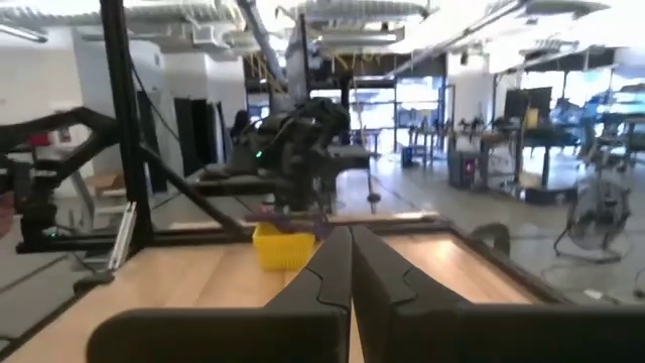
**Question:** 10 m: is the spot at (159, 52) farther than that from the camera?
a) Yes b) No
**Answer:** b)

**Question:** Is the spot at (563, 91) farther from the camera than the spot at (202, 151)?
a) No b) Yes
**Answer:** a)

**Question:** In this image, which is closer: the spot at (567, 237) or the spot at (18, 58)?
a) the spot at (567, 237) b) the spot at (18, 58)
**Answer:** a)

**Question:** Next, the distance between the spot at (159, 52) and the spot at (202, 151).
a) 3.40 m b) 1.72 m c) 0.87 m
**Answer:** b)

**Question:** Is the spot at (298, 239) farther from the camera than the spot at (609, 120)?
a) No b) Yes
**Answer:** a)

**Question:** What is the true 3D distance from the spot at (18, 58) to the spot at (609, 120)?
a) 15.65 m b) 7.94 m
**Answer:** b)

